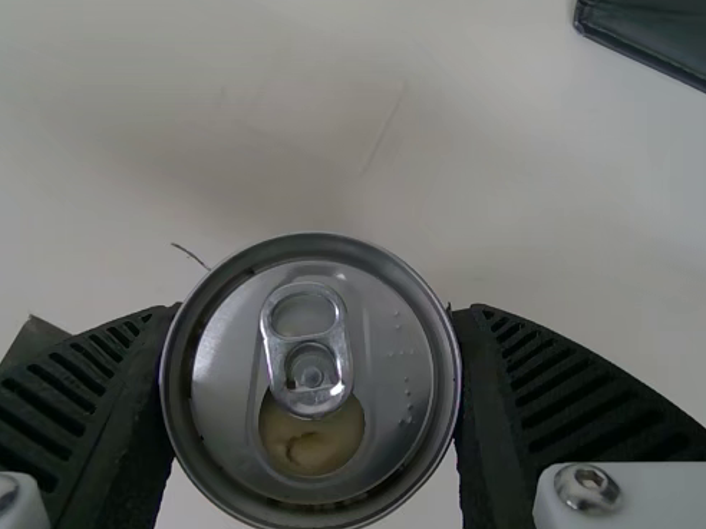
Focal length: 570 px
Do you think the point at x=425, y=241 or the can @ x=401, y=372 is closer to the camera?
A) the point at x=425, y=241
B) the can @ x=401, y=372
B) the can @ x=401, y=372
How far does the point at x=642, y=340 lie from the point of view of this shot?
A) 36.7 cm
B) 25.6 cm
B) 25.6 cm
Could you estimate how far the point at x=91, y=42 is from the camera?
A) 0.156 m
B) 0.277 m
B) 0.277 m
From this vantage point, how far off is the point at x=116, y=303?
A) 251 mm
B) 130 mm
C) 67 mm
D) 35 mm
A) 251 mm
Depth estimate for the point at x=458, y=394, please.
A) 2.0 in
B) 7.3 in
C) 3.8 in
C) 3.8 in
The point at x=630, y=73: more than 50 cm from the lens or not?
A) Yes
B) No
B) No
